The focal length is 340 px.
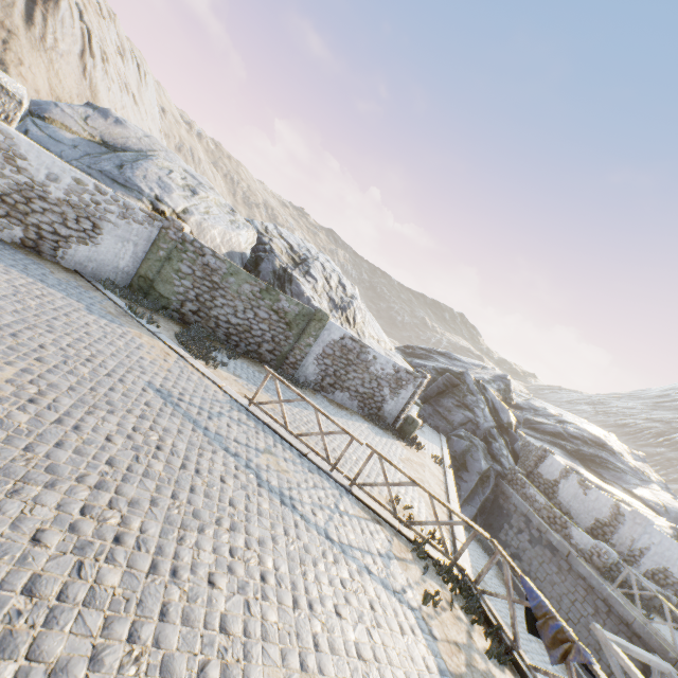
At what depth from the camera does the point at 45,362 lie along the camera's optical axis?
6.29 meters

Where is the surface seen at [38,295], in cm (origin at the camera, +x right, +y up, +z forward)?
(-750, 110, 846)

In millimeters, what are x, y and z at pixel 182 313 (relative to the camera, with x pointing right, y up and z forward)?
(-5913, 982, 12828)

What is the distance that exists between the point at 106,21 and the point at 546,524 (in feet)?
219

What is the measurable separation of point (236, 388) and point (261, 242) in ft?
40.6

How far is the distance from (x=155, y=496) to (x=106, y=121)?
57.8 ft

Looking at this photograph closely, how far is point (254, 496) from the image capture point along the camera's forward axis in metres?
6.30

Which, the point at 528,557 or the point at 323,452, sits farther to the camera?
the point at 528,557

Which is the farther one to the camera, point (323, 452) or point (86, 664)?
point (323, 452)

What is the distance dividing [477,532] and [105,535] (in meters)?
7.37

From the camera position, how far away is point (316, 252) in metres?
27.0

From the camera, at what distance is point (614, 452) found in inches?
1150

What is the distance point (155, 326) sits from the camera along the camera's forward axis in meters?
11.0

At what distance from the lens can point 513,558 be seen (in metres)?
17.5

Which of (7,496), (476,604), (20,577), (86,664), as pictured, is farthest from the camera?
(476,604)

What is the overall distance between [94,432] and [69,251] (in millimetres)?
8671

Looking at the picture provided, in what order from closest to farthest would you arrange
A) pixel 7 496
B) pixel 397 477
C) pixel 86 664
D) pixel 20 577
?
pixel 86 664, pixel 20 577, pixel 7 496, pixel 397 477

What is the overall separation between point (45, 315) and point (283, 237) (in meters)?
17.5

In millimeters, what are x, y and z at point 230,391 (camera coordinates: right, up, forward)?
(-3111, -1502, 9711)

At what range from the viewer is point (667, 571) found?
1513 centimetres

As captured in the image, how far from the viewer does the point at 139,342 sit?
9297 mm

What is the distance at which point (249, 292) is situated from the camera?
13.3 m

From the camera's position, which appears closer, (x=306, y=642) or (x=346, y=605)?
(x=306, y=642)
